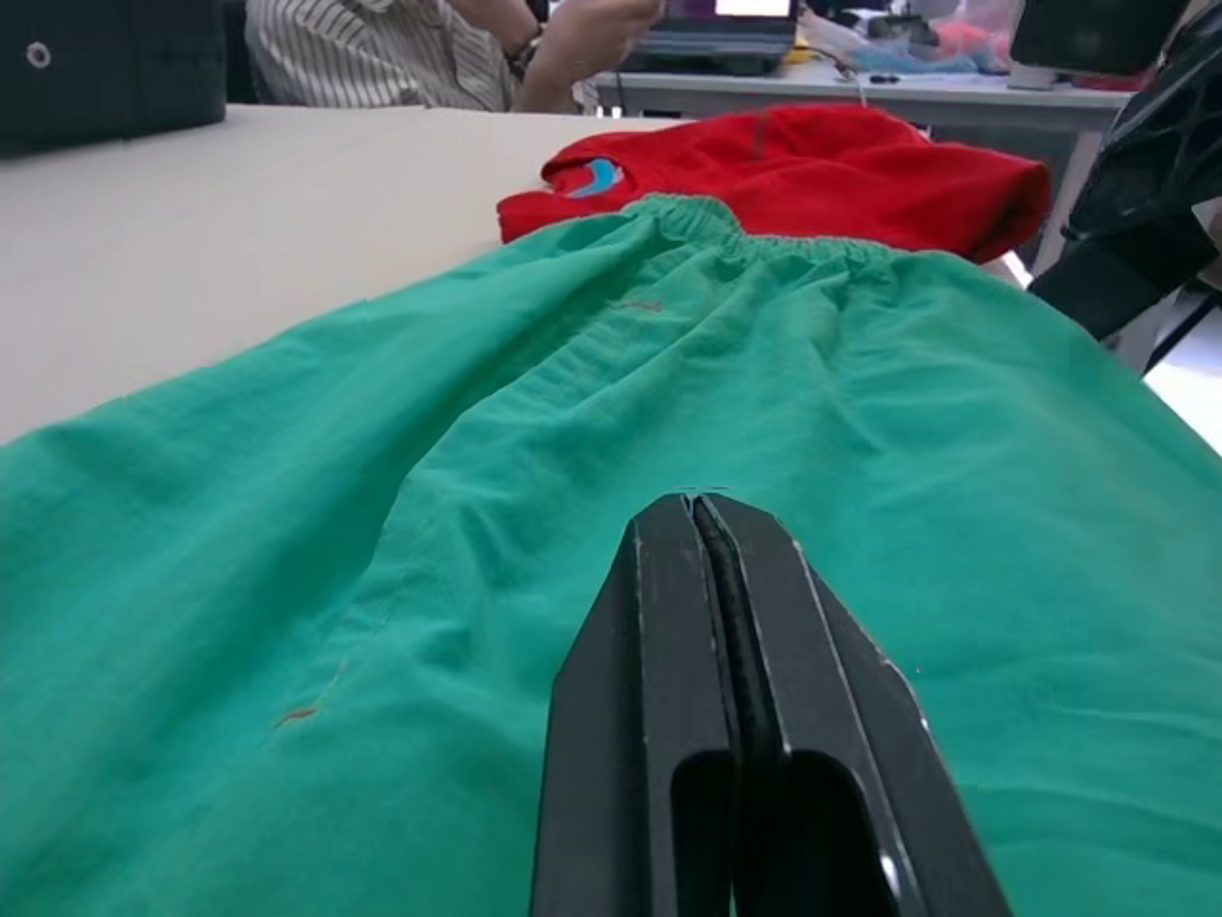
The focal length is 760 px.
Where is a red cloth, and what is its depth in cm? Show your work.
Position in the image: (799, 170)
Endpoints: (544, 167), (1046, 190)
Span in pixels = √((1046 - 544)² + (190 - 167)²) = 503 px
Actual span ≈ 24.6 cm
Depth = focal length × actual span / span in pixels = 760 × 24.6 / 503 = 37.2 cm
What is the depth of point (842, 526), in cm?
15.3
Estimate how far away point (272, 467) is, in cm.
14.4
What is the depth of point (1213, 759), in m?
0.098
